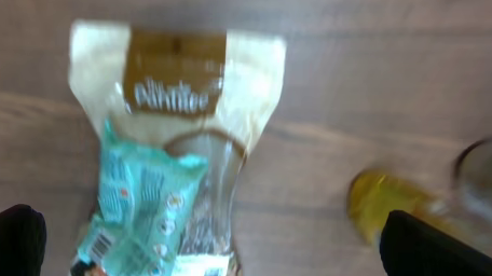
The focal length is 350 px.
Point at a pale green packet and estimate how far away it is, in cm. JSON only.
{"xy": [149, 182], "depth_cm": 22.6}
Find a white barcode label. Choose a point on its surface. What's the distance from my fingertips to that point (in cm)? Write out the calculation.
Where the fingertips would meet: pixel (205, 226), depth ≈ 9.5 cm
White barcode label: pixel (104, 242), depth ≈ 26.0 cm
Ahead = object depth − fingertip depth = 26.0 − 9.5 = 16.5 cm
Right of the fingertips ≈ -7.7 cm
Down from the fingertips ≈ 7.0 cm
Distance = √(ahead² + right² + down²) = √(16.5² + (-7.7)² + 7.0²) = 19.5 cm
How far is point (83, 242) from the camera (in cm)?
26.5
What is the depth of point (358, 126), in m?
0.295
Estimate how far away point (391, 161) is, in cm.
29.9
